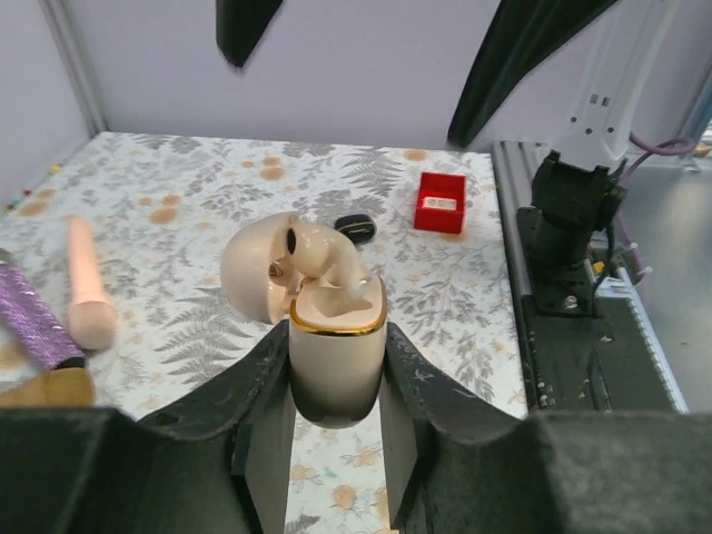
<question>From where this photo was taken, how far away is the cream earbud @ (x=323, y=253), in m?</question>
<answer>0.110 m</answer>
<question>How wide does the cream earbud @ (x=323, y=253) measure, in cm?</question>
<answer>1.2 cm</answer>
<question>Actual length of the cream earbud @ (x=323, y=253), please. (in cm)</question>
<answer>2.2 cm</answer>
